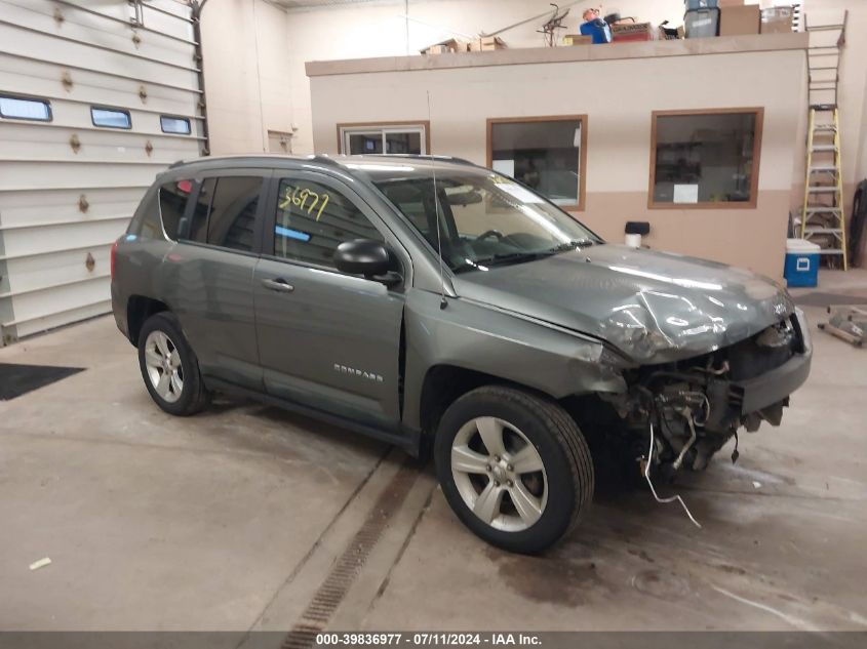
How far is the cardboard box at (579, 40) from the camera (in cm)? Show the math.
Edge pixels: (563, 40), (590, 39)
Physical size: about 36.2 cm
Size in the image = sqrt((590 - 563)^2 + (40 - 39)^2) = 27 px
Focal length: about 650 px
Distance = focal length * physical size / size in the image = 650 * 36.2 / 27 = 871.5 cm
